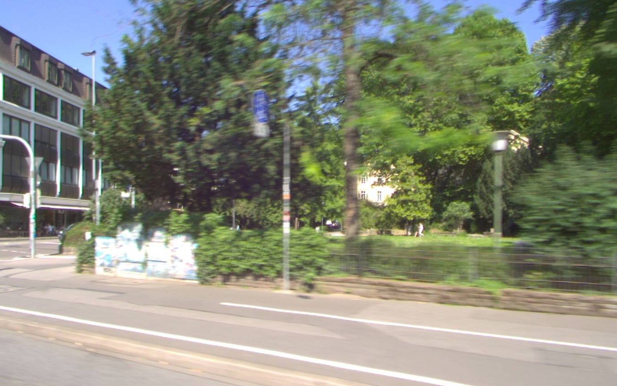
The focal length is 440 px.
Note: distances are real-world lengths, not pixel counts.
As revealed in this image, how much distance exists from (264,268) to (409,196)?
51.5 meters

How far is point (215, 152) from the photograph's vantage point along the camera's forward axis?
420 inches

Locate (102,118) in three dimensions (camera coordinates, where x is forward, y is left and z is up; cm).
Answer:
(994, 477, 167)

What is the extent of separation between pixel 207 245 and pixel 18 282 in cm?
493

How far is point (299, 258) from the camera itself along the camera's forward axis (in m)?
9.24

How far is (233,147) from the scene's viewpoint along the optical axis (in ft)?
32.2

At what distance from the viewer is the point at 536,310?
7515 millimetres

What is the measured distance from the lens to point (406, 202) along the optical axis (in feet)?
196

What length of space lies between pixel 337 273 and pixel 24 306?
5.90m

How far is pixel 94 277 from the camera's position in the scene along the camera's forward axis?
11.3 meters

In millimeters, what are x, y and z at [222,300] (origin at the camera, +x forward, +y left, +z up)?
(7950, 1599, -1909)

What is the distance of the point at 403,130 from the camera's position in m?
7.92

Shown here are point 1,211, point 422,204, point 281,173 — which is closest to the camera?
point 281,173

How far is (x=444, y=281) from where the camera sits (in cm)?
843

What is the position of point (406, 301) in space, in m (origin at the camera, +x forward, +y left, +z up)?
(8.37, -1.81, -1.95)

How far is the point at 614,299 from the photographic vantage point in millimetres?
7115

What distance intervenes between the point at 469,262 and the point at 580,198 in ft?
6.64

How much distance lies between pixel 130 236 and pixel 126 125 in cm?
325

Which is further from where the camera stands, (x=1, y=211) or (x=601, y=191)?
(x=1, y=211)

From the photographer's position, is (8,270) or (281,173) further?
(8,270)

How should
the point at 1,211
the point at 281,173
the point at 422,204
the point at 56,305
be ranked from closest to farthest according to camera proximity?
the point at 56,305 → the point at 281,173 → the point at 1,211 → the point at 422,204

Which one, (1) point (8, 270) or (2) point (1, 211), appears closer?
(1) point (8, 270)

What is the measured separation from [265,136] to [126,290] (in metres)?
4.44
